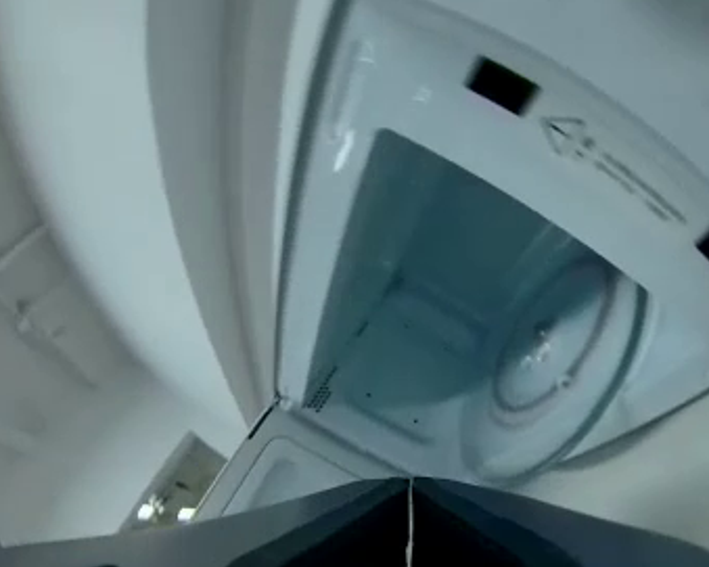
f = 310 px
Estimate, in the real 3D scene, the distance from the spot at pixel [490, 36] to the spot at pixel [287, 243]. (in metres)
0.139 metres.

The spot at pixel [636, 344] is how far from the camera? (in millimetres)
137 millimetres.

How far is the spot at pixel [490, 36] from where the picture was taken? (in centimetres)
8.0 centimetres.

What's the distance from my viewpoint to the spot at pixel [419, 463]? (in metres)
0.297 metres.

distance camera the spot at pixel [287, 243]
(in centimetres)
18.2 centimetres.

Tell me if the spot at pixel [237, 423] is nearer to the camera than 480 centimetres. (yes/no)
Yes.

